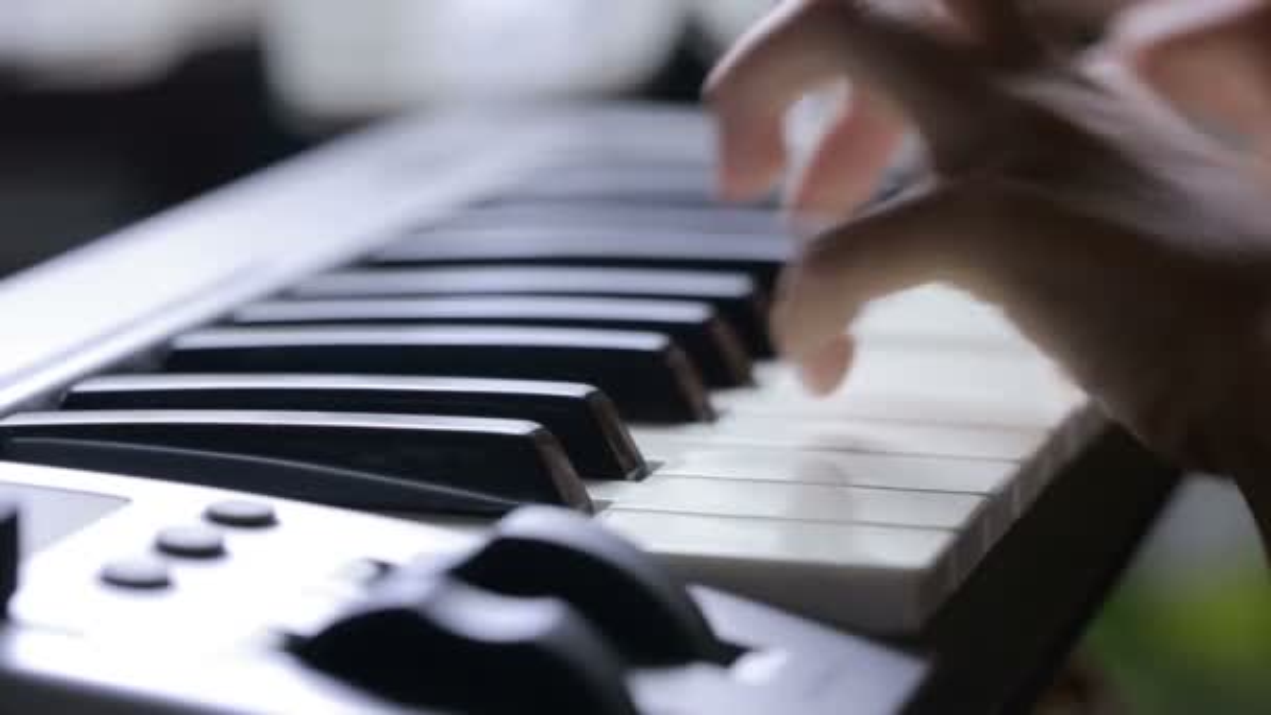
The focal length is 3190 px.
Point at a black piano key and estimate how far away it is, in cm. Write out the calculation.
Location: (389, 396)
Opposite edges: (72, 387), (624, 425)
Apparent span = √((624 − 72)² + (425 − 387)²) = 553 px
Actual span ≈ 6.5 cm
Distance from the camera = focal length × actual span ÷ apparent span = 3190 × 6.5 ÷ 553 = 37.5 cm
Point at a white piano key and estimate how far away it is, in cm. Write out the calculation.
Location: (853, 435)
Opposite edges: (632, 431), (1042, 440)
Apparent span = √((1042 − 632)² + (440 − 431)²) = 410 px
Actual span ≈ 4.9 cm
Distance from the camera = focal length × actual span ÷ apparent span = 3190 × 4.9 ÷ 410 = 38.1 cm
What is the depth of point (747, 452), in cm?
37.7
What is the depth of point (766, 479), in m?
0.363
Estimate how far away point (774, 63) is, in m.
0.405
